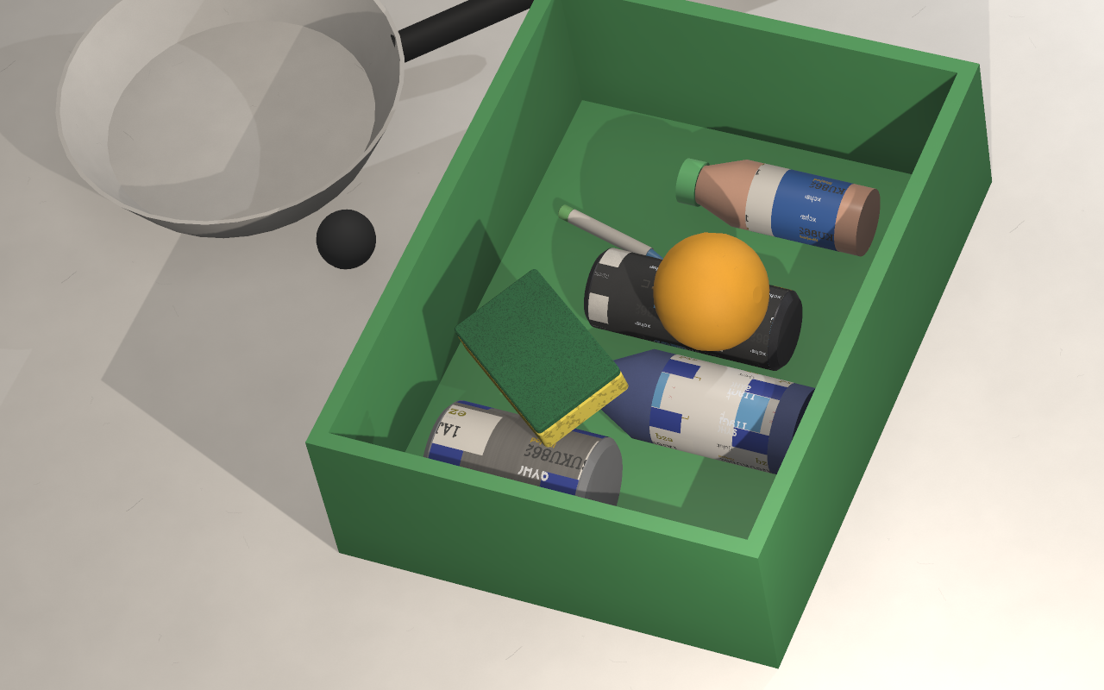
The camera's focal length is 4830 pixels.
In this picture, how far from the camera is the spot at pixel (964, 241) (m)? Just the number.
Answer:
3.15
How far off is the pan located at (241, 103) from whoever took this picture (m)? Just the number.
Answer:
3.31
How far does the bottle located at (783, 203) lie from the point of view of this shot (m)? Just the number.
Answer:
3.13
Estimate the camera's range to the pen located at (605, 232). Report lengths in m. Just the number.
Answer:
3.18
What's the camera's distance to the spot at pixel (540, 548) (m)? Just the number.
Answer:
2.97
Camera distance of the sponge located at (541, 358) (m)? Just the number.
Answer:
3.00
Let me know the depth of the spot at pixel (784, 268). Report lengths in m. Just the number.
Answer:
3.15
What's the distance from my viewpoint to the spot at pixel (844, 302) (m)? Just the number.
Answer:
3.13
